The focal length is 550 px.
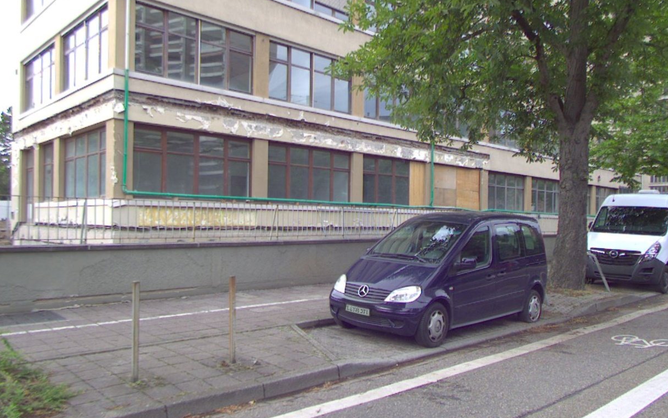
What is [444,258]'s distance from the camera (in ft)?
24.9

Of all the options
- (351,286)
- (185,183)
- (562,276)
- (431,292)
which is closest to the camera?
(431,292)

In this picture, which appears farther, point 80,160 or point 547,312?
point 80,160

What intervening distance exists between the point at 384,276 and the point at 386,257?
65 cm

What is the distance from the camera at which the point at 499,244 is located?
8.47 meters

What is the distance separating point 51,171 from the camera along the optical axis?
23530mm

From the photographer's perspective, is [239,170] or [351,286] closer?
[351,286]

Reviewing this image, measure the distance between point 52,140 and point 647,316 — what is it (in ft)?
74.0

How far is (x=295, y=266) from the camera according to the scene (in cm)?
1179

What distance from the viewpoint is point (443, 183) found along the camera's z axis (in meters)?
31.7

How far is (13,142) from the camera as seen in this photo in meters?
27.1

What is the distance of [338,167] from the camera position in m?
25.9

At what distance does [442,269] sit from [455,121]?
9.24 metres

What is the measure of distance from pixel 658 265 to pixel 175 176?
20338mm

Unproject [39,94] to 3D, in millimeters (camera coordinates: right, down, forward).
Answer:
(-15499, -5813, 28298)

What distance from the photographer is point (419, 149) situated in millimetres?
29834

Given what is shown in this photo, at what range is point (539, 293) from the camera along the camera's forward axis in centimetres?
939

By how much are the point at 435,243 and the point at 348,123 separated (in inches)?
684

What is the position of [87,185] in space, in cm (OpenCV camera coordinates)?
(-1075, -98, 2345)

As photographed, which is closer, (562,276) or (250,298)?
(250,298)

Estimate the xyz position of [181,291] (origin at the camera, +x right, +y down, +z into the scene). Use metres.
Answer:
(-2.79, 1.45, 9.89)

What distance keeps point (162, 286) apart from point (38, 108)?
720 inches

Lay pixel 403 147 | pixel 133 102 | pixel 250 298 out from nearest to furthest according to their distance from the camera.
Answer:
pixel 250 298, pixel 133 102, pixel 403 147
